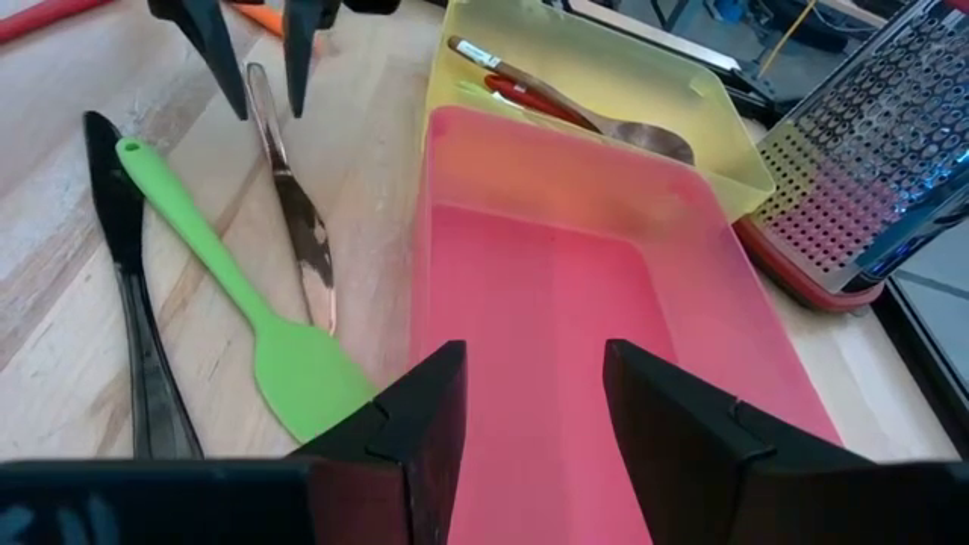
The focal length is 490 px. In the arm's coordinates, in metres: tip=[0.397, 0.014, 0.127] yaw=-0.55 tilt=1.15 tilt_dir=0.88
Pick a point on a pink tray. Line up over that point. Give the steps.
Pink tray: at (606, 303)
Where the gripper would land: (419, 532)
Gap right in the picture ≈ 0.107 m
Gap up in the picture ≈ 0.144 m
Picture right, in the arm's axes = (cos(yaw), sin(yaw)) = (cos(-0.55), sin(-0.55)) = (0.853, -0.523)
Picture up, in the arm's axes = (-sin(yaw), cos(yaw)) = (0.523, 0.853)
Move = gap right × picture right + gap up × picture up = 0.107 × (0.853, -0.523) + 0.144 × (0.523, 0.853) = (0.167, 0.067) m
Target = tip + move = (0.397, 0.014) + (0.167, 0.067) = (0.564, 0.081) m
Length of the move = √(0.167² + 0.067²) = 0.180 m
Lined up already (within 0.02 m)? 0.180 ≥ 0.02, so no
